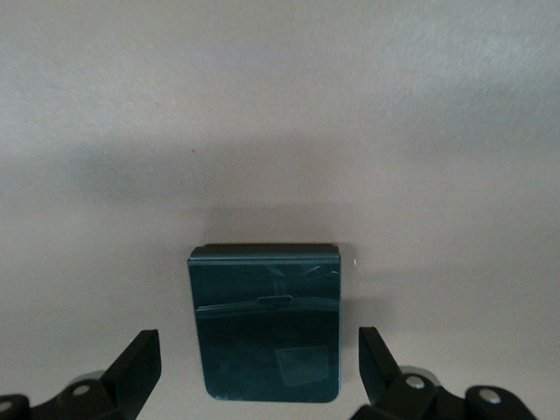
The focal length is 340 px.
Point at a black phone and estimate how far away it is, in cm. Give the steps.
Location: (263, 324)
Edge pixels: (196, 323), (339, 323)
Apparent size = 339 - 196 = 143 px
True size ≈ 6.8 cm
Depth = focal length × true size / apparent size = 340 × 6.8 / 143 = 16.2 cm
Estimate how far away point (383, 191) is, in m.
0.155
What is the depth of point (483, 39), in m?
0.135
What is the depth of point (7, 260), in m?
0.181
